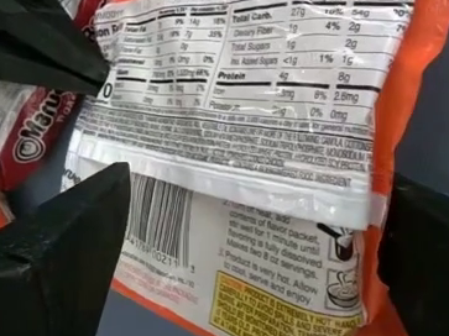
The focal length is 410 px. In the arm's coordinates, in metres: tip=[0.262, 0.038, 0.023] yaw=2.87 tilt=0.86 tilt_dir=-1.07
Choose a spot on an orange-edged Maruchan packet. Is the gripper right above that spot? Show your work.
Orange-edged Maruchan packet: pixel (252, 117)
Going straight down, the gripper lands at: (251, 185)
Gap right in the image: about 0.005 m
Gap up in the image: about 0.017 m
Image right, in the arm's axes = (cos(yaw), sin(yaw)) = (cos(2.87), sin(2.87)) = (-0.963, 0.268)
Image up, in the arm's axes = (-sin(yaw), cos(yaw)) = (-0.268, -0.963)
Move = gap right * image right + gap up * image up = 0.005 * (-0.963, 0.268) + 0.017 * (-0.268, -0.963) = (-0.009, -0.015) m
Goal = tip + move = (0.262, 0.038) + (-0.009, -0.015) = (0.253, 0.023) m
Distance to move = sqrt((-0.009)^2 + (-0.015)^2) = 0.017 m
Lined up (within 0.02 m)? 0.017 < 0.02, so yes
